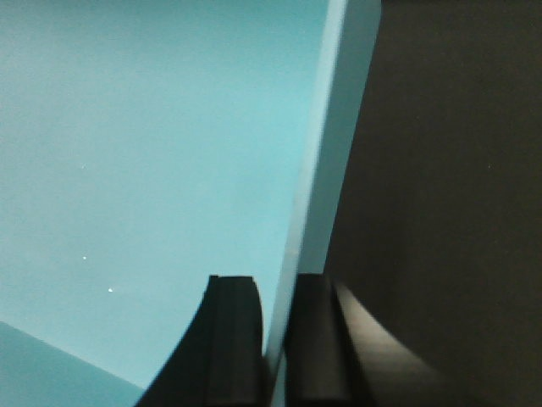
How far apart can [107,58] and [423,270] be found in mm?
402

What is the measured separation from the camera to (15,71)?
0.26 m

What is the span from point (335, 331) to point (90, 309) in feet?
0.61

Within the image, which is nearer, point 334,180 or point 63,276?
point 334,180

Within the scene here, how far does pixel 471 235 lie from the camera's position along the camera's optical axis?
1.612 ft

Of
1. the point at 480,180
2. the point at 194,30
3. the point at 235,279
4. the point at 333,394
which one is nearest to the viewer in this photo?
the point at 333,394

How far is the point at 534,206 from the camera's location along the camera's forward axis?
1.611 ft

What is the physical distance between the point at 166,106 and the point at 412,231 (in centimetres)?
38.1

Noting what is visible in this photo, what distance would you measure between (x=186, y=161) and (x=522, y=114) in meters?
0.51

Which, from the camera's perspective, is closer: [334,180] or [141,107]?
[334,180]

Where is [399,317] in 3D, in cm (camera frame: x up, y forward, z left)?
(-14.2, 47.3, -14.6)

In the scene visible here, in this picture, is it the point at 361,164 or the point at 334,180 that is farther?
the point at 361,164

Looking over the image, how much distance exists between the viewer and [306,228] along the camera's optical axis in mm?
111

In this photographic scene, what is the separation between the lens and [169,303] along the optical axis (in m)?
0.21

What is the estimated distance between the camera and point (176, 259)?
21.5cm

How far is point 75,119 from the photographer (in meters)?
0.24

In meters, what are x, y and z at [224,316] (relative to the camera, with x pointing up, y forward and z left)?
(-0.027, 0.091, 0.010)

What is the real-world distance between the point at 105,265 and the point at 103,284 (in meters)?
0.01

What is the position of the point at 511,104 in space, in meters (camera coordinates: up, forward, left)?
(0.116, 0.563, -0.323)

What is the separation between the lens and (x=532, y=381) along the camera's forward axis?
0.41 metres

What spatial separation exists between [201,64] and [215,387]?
175 millimetres

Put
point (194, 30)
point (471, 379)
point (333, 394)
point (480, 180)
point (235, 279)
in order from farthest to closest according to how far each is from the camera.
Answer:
point (480, 180) > point (471, 379) > point (194, 30) > point (235, 279) > point (333, 394)

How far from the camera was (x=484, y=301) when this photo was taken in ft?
1.46
